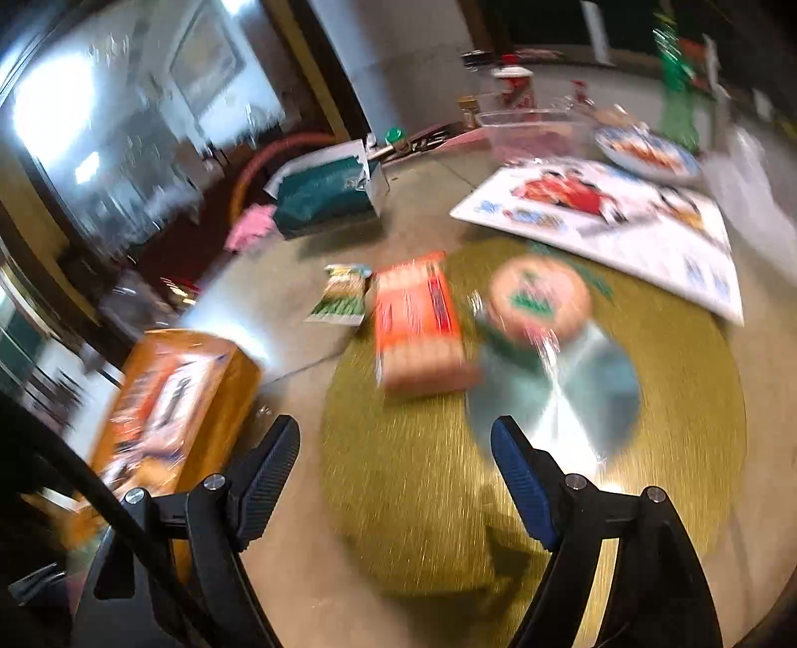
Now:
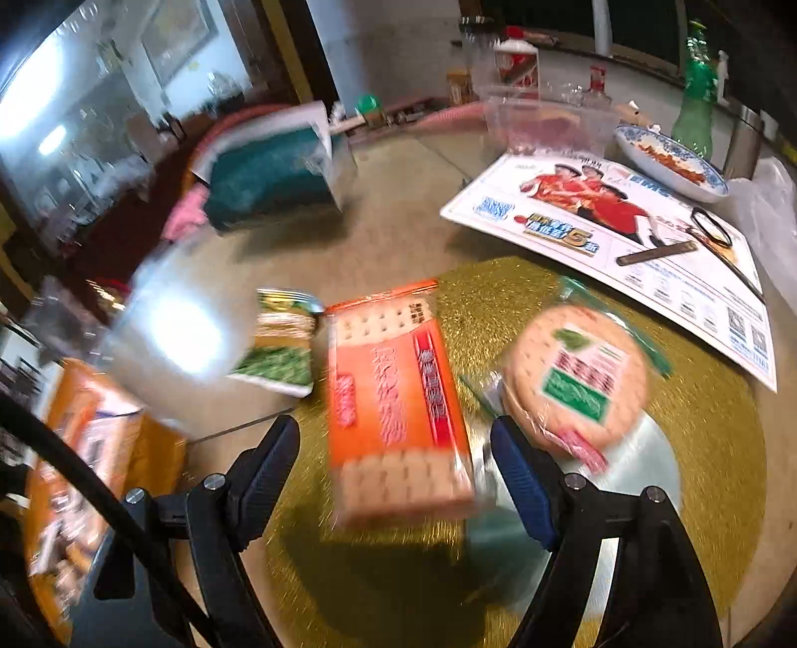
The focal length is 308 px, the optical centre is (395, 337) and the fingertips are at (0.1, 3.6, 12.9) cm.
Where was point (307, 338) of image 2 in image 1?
[360, 291]
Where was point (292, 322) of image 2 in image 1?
[350, 280]
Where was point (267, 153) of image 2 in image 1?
[321, 176]
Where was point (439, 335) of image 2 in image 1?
[445, 281]
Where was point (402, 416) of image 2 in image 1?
[420, 322]
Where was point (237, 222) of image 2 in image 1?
[300, 229]
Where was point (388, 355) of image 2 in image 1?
[412, 293]
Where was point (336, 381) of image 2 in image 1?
[380, 308]
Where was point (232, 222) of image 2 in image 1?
[297, 229]
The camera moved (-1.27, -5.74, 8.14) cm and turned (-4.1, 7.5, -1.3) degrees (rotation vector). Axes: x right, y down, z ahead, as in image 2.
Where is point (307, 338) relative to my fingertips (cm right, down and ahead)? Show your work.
In image 1: (360, 291)
Lens distortion: small
With the camera's turn undone = (360, 291) rotated by (4.1, -7.5, 1.3) degrees = (319, 265)
Disparity in y = 265 − 338 = -73 px
Pixels from centre = 265 − 337 = -72 px
Depth = (focal length × move down − pixels from centre × move ahead) ÷ disparity = (308 × (-5.74) − (-72) × 8.14) ÷ (-73) = (-1767.92 − (-586.08)) ÷ (-73) = -1181.84 ÷ (-73) = 16.2 cm
Right of the camera ≈ -4.8 cm
Down from the camera ≈ 0.0 cm
Offset = (right, down, depth) − fingertips = (-4.8, 0.0, 16.2) − (0.1, 3.6, 12.9) = (-4.9, -3.6, 3.3) cm
Is that point where the fingertips would close? no
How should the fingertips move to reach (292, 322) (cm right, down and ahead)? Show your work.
In image 1: (350, 280)
Lens distortion: small
With the camera's turn undone = (350, 280) rotated by (4.1, -7.5, 1.3) degrees = (308, 253)
Disparity in y = 253 − 322 = -69 px
Pixels from centre = 253 − 337 = -84 px
Depth = (focal length × move down − pixels from centre × move ahead) ÷ disparity = (308 × (-5.74) − (-84) × 8.14) ÷ (-69) = (-1767.92 − (-683.76)) ÷ (-69) = -1084.16 ÷ (-69) = 15.7 cm
Right of the camera ≈ -5.5 cm
Down from the camera ≈ -0.8 cm
Offset = (right, down, depth) − fingertips = (-5.5, -0.8, 15.7) − (0.1, 3.6, 12.9) = (-5.6, -4.4, 2.8) cm
Is that point where the fingertips would close? no
